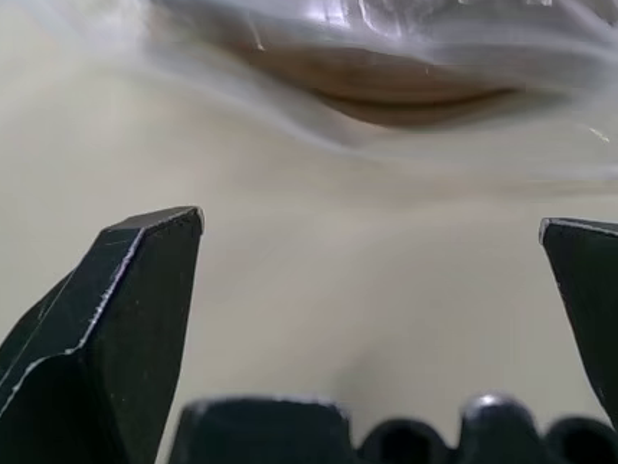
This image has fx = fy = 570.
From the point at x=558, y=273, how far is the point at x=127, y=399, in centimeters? My estimate is 7.1 cm.
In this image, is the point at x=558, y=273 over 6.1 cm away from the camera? yep
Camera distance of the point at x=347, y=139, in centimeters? The camera is 19.4 cm from the point at x=347, y=139.
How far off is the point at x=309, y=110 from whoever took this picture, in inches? Somewhere near 7.8 in.
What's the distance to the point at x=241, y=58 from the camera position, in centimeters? 21.1 cm from the camera.
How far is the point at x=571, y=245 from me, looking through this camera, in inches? Roughly 3.6 in from the viewpoint.
